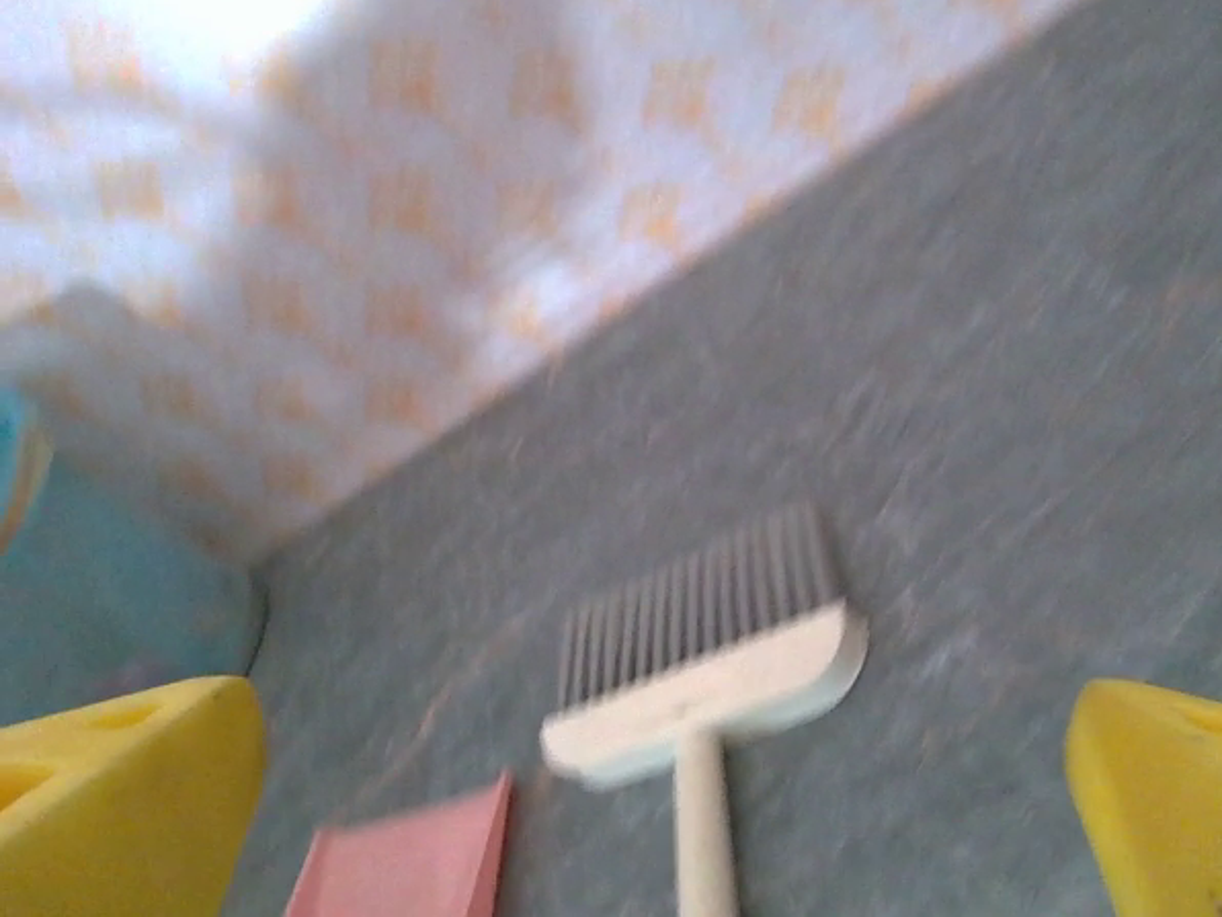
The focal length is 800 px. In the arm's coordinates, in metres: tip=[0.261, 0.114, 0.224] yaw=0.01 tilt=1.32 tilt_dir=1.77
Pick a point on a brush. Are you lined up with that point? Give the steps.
Brush: pixel (735, 645)
Where the gripper would land if it went straight down: below the image
Offset right in the image ≈ -0.120 m
Offset up in the image ≈ 0.149 m
Image right, in the arm's axes = (cos(yaw), sin(yaw)) = (cos(0.01), sin(0.01)) = (1.000, 0.010)
Image up, in the arm's axes = (-sin(yaw), cos(yaw)) = (-0.010, 1.000)
Move = offset right × image right + offset up × image up = -0.120 × (1.000, 0.010) + 0.149 × (-0.010, 1.000) = (-0.121, 0.148) m
Goal = tip + move = (0.261, 0.114) + (-0.121, 0.148) = (0.140, 0.262) m
Length of the move = √((-0.121)² + 0.148²) = 0.191 m
Lined up (within 0.02 m)? 0.191 ≥ 0.02, so no
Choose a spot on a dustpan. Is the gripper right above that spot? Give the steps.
Dustpan: pixel (421, 864)
Where the gripper would land if it went straight down: below the image
Offset right in the image ≈ -0.309 m
Offset up in the image ≈ 0.089 m
Image right, in the arm's axes = (cos(yaw), sin(yaw)) = (cos(0.01), sin(0.01)) = (1.000, 0.010)
Image up, in the arm's axes = (-sin(yaw), cos(yaw)) = (-0.010, 1.000)
Move = offset right × image right + offset up × image up = -0.309 × (1.000, 0.010) + 0.089 × (-0.010, 1.000) = (-0.310, 0.086) m
Goal = tip + move = (0.261, 0.114) + (-0.310, 0.086) = (-0.049, 0.200) m
Length of the move = √((-0.310)² + 0.086²) = 0.322 m
Lined up (within 0.02 m)? 0.322 ≥ 0.02, so no
